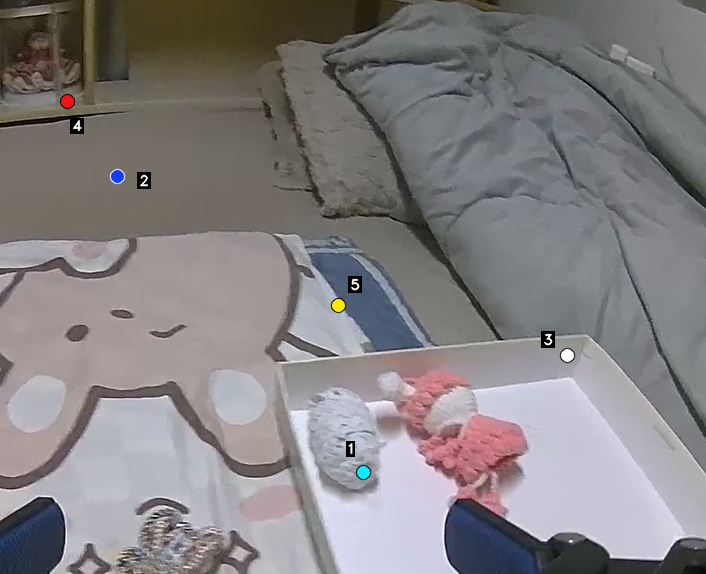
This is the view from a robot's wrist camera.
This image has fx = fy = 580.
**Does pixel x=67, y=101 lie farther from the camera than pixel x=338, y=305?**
yep

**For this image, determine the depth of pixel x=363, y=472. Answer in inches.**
From the viewpoint of this photo, pixel x=363, y=472 is 15.1 inches away.

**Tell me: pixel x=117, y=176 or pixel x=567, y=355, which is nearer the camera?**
Pixel x=117, y=176 and pixel x=567, y=355 differ in depth, and the closer of them is pixel x=567, y=355.

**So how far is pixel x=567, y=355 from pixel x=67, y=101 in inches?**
As the crow flies, pixel x=567, y=355 to pixel x=67, y=101 is 39.6 inches.

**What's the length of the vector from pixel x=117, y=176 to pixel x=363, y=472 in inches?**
The actual distance between pixel x=117, y=176 and pixel x=363, y=472 is close to 25.4 inches.

